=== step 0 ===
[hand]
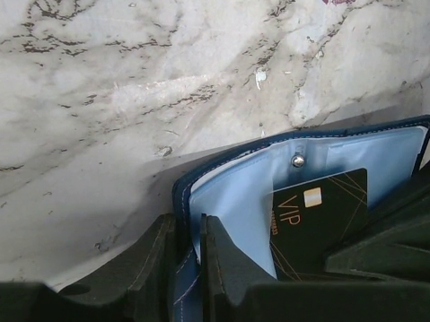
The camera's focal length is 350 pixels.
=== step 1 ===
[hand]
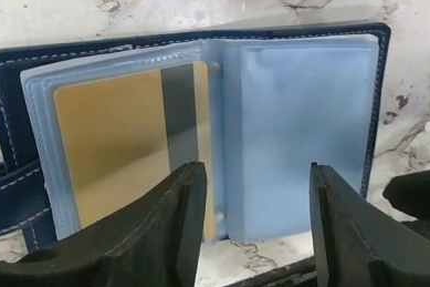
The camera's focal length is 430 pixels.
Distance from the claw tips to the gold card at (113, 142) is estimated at 5.2 centimetres.
